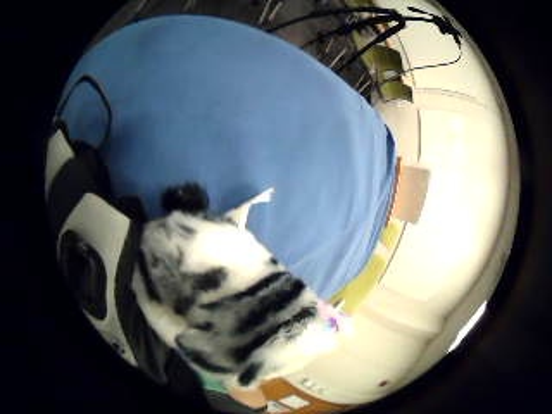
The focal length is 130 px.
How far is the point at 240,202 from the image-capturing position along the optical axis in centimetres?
7.7
